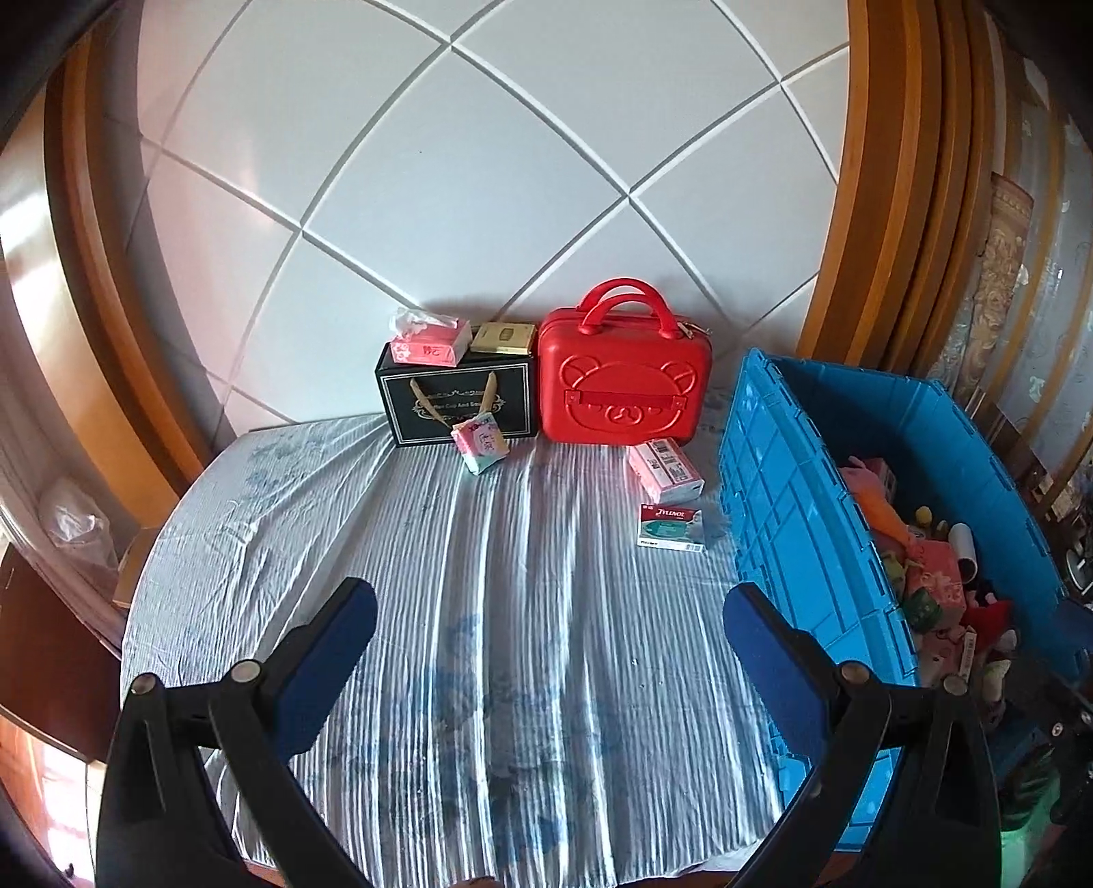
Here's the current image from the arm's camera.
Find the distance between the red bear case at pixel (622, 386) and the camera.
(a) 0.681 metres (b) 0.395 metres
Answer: a
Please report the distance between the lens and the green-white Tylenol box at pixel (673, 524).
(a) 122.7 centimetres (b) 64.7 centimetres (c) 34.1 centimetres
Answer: b
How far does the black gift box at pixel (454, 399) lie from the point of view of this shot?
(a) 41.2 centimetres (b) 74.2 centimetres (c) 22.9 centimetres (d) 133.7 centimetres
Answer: b
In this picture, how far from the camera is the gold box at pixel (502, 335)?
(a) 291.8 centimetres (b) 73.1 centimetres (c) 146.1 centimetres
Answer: b
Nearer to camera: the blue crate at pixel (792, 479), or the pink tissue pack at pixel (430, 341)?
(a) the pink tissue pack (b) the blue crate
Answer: b
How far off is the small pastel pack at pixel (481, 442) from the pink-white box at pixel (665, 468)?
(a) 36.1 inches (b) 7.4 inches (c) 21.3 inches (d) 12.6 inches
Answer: d
